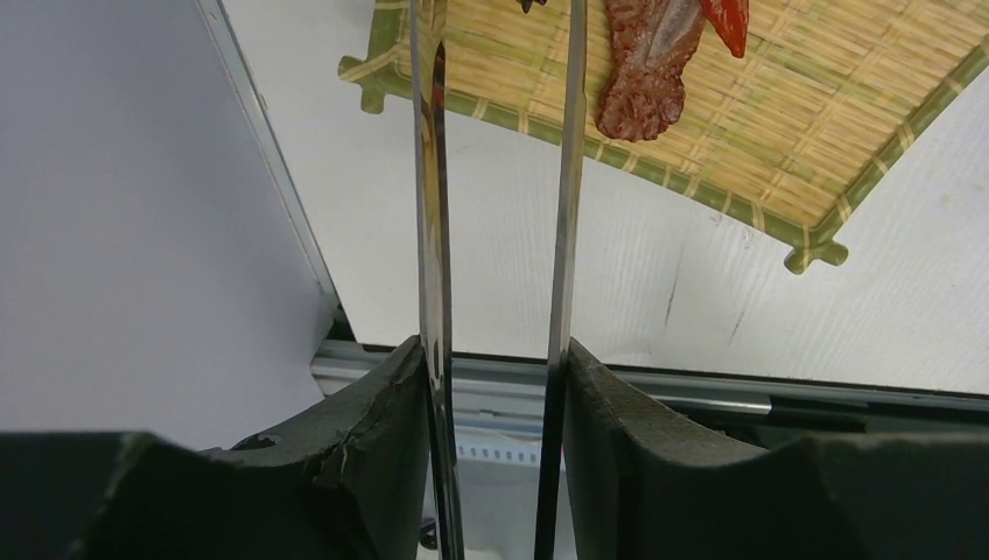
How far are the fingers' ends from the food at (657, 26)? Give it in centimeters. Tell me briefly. approx 12.4 cm
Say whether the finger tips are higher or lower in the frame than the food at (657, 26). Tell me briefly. The finger tips are lower in the frame.
